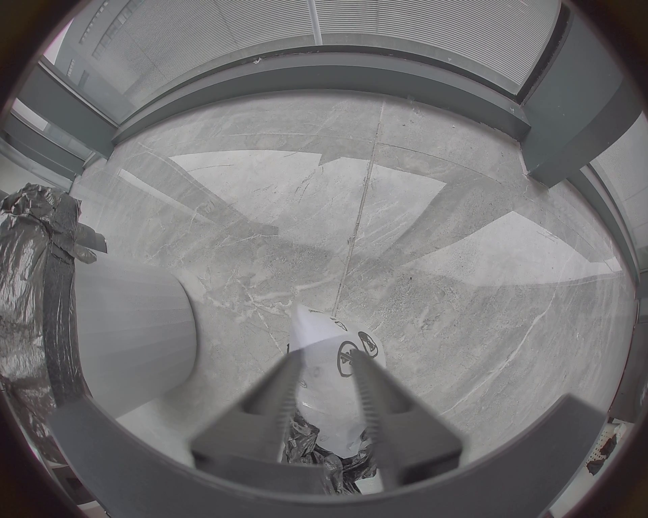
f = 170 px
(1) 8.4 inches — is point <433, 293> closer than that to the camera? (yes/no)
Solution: yes
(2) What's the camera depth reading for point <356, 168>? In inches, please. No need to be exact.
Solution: 8 inches
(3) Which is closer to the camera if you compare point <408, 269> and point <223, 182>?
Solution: point <408, 269>
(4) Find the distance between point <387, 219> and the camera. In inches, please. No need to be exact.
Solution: 7 inches
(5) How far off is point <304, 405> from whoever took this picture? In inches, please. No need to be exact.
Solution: 4 inches
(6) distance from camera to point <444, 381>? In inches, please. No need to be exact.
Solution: 6 inches
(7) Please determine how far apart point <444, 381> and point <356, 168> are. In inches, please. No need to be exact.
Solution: 11 inches
